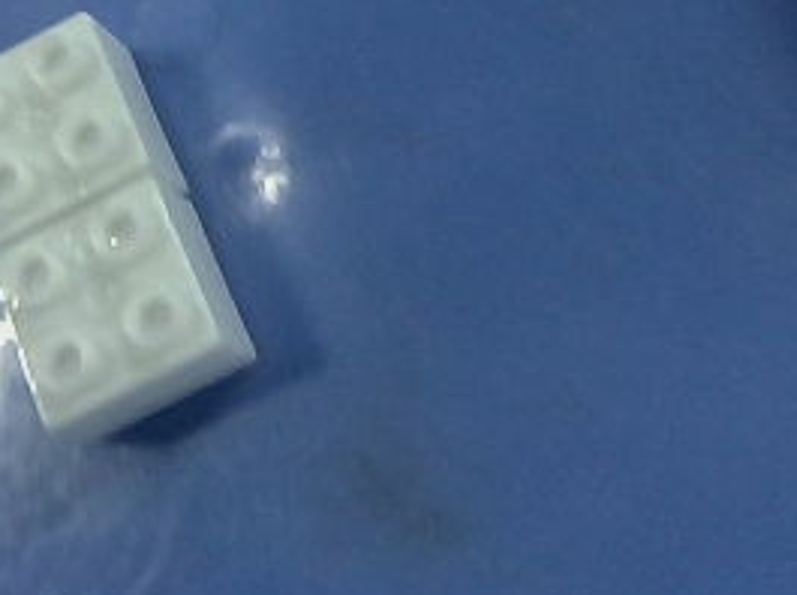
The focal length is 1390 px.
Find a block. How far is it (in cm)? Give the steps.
Pixel: (118, 305)
Edges: (73, 210), (157, 407)
Span in pixels = sqrt((157 - 73)^2 + (407 - 210)^2) = 214 px
True span ≈ 3.5 cm
Distance = focal length * true span / span in pixels = 1390 * 3.5 / 214 = 22.7 cm
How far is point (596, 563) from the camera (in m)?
0.22
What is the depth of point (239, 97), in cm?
25.3
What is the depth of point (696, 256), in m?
0.23
